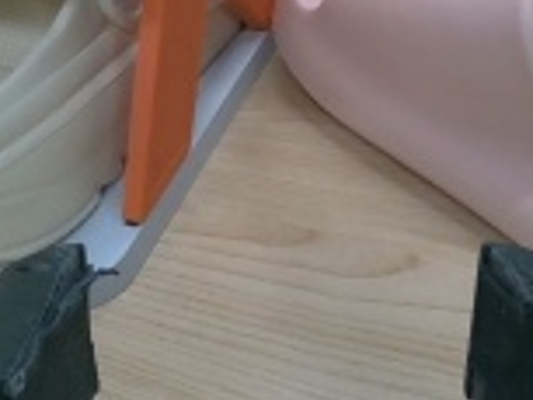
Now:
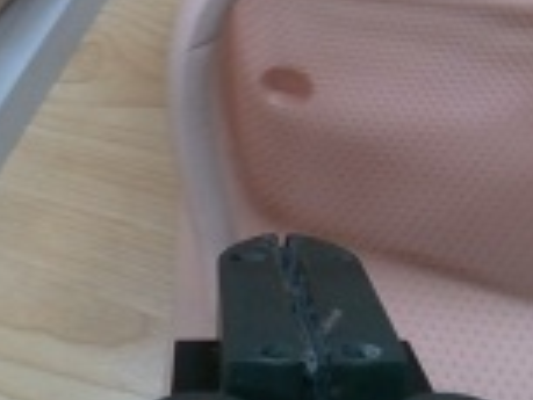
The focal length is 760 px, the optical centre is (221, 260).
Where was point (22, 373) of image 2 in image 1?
[236, 261]
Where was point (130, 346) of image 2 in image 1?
[302, 245]
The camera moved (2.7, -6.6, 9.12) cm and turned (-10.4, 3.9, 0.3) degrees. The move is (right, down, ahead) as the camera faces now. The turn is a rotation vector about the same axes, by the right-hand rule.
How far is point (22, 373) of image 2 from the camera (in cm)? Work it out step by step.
Match in image 1: (236, 261)
Lens distortion: small
Corrected for the turn = (236, 261) rotated by (10.4, -3.9, -0.3) degrees = (184, 121)
Parallax in y = 121 - 373 = -252 px
Pixels from centre = 121 - 260 = -139 px
Depth = (focal length × move down - pixels from centre × move ahead) / parallax = (760 × (-6.6) - (-139) × 9.12) / (-252) = (-5016 - (-1267.68)) / (-252) = -3748.32 / (-252) = 14.9 cm
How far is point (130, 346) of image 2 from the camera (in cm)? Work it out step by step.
Match in image 1: (302, 245)
Lens distortion: small
Corrected for the turn = (302, 245) rotated by (10.4, -3.9, -0.3) degrees = (251, 105)
Parallax in y = 105 - 346 = -241 px
Pixels from centre = 105 - 260 = -155 px
Depth = (focal length × move down - pixels from centre × move ahead) / parallax = (760 × (-6.6) - (-155) × 9.12) / (-241) = (-5016 - (-1413.6)) / (-241) = -3602.4 / (-241) = 14.9 cm
